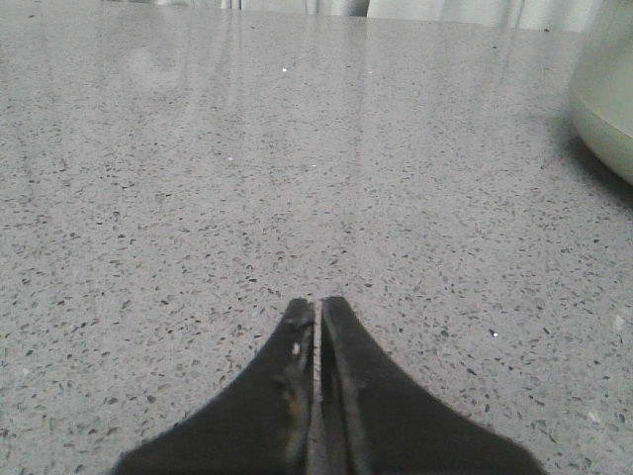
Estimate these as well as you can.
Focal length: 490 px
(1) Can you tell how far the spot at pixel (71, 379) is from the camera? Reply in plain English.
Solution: The camera sees the spot at pixel (71, 379) at a depth of 152 millimetres.
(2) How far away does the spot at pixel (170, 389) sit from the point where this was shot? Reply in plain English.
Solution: Relative to the camera, the spot at pixel (170, 389) sits at a depth of 152 millimetres.
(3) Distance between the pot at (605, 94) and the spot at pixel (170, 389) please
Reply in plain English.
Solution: The Euclidean distance from the pot at (605, 94) to the spot at pixel (170, 389) measures 244 millimetres.
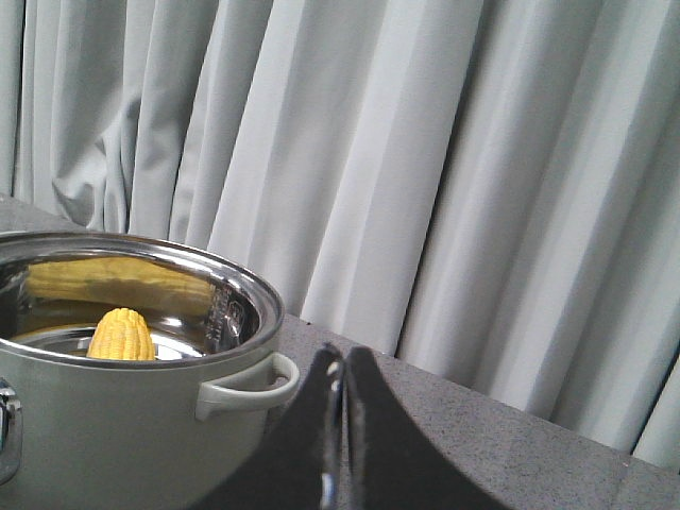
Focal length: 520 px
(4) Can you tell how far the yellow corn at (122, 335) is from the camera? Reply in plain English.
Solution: The camera sees the yellow corn at (122, 335) at a depth of 397 millimetres.
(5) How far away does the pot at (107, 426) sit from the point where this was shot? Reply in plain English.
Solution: Relative to the camera, the pot at (107, 426) sits at a depth of 292 millimetres.
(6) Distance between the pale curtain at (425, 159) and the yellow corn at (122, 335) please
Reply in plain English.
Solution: The Euclidean distance from the pale curtain at (425, 159) to the yellow corn at (122, 335) measures 409 millimetres.
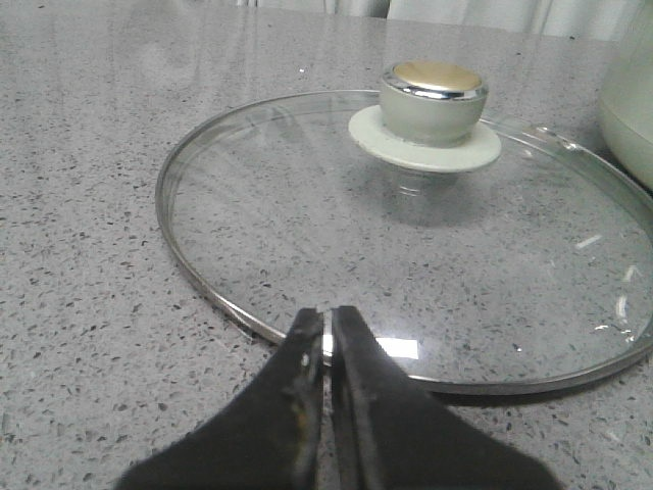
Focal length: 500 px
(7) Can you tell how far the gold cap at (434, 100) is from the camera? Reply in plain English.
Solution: The camera sees the gold cap at (434, 100) at a depth of 212 millimetres.
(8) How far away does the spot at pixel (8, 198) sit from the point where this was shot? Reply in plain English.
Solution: Relative to the camera, the spot at pixel (8, 198) sits at a depth of 226 millimetres.
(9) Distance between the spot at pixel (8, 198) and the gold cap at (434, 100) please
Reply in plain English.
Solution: The Euclidean distance from the spot at pixel (8, 198) to the gold cap at (434, 100) measures 192 millimetres.
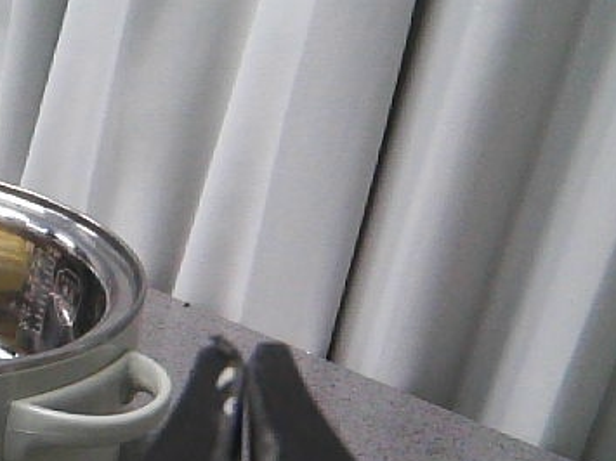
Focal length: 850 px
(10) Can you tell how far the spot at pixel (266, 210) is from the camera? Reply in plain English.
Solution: The camera sees the spot at pixel (266, 210) at a depth of 696 millimetres.
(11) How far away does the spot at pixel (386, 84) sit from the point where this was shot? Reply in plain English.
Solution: Relative to the camera, the spot at pixel (386, 84) sits at a depth of 665 millimetres.
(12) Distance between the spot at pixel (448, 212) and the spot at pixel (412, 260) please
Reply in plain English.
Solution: The Euclidean distance from the spot at pixel (448, 212) to the spot at pixel (412, 260) measures 48 millimetres.
